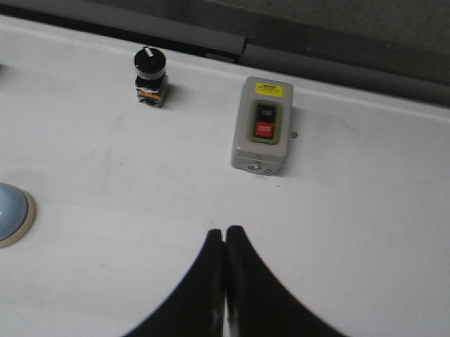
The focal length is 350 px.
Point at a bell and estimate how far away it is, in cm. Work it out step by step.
Position in the image: (13, 213)
Edge pixels: (18, 188), (18, 241)
Apparent size = 241 − 188 = 53 px
True size ≈ 5.1 cm
Depth = focal length × true size ÷ apparent size = 350 × 5.1 ÷ 53 = 33.7 cm
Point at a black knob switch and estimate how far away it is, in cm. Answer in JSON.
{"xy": [150, 76], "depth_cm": 37.5}
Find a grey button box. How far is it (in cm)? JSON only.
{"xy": [262, 125], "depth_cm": 37.4}
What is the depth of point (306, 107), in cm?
45.6
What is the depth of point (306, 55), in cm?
44.5
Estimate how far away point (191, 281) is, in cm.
8.0
